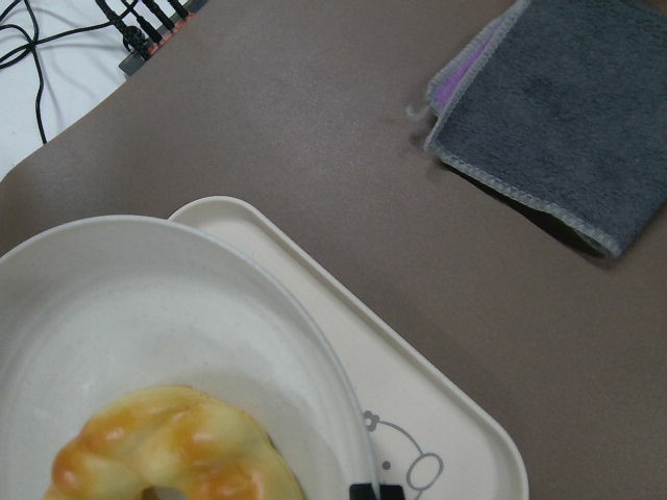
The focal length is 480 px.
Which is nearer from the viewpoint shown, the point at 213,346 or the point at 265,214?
the point at 213,346

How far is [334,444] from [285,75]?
0.687ft

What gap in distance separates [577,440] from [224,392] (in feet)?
0.523

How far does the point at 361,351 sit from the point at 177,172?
150 mm

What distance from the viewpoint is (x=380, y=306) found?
0.809 feet

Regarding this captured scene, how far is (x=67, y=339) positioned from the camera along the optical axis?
0.693ft

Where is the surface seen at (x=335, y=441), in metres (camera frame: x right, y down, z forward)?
(0.000, 0.071, 0.178)

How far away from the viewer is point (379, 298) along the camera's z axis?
248 mm

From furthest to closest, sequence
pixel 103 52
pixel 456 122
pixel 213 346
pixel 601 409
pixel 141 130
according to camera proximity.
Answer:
pixel 103 52 → pixel 141 130 → pixel 456 122 → pixel 601 409 → pixel 213 346

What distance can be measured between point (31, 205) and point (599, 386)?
33.0cm

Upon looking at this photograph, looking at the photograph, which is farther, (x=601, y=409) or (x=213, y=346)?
(x=601, y=409)

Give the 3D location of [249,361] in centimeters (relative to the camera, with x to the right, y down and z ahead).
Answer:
(-3.5, 4.6, 19.5)

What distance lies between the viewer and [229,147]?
0.283 metres

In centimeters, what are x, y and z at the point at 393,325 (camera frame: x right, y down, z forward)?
(3.0, 3.9, 24.3)

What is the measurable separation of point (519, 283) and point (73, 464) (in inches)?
8.08

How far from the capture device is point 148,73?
30.4 cm

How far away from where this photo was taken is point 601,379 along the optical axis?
0.731ft

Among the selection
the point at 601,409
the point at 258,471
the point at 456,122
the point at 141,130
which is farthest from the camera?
the point at 141,130

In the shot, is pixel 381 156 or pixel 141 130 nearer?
pixel 381 156

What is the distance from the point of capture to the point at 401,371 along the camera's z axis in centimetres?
23.4

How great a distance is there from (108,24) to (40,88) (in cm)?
8.5

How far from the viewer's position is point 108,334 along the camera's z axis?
20.9 cm

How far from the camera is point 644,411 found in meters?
0.217
